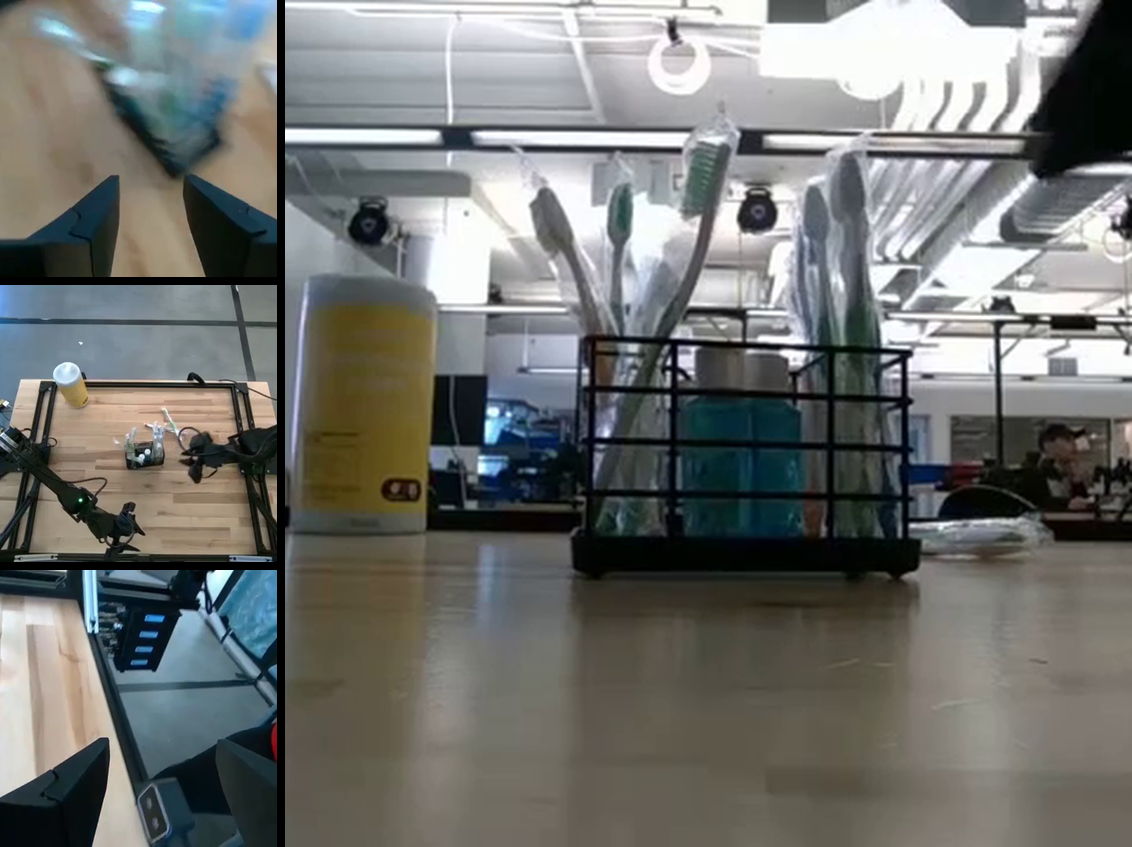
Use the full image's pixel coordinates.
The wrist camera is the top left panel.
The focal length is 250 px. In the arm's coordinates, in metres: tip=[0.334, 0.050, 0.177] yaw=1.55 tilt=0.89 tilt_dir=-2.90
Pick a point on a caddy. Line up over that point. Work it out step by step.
Caddy: at (176, 129)
Spot straight below the gripper: (195, 237)
Error right in the image: about 0.001 m
Error up in the image: about 0.075 m
Image right, in the arm's axes = (cos(yaw), sin(yaw)) = (cos(1.55), sin(1.55)) = (0.021, 1.000)
Image up, in the arm's axes = (-sin(yaw), cos(yaw)) = (-1.000, 0.021)
Move = error right * image right + error up * image up = 0.001 * (0.021, 1.000) + 0.075 * (-1.000, 0.021) = (-0.075, 0.003) m
New position = tip + move = (0.334, 0.050) + (-0.075, 0.003) = (0.259, 0.053) m
Length of the move = sqrt((-0.075)^2 + 0.003^2) = 0.075 m
Already lined up (within 0.02 m)? 0.075 >= 0.02, so no
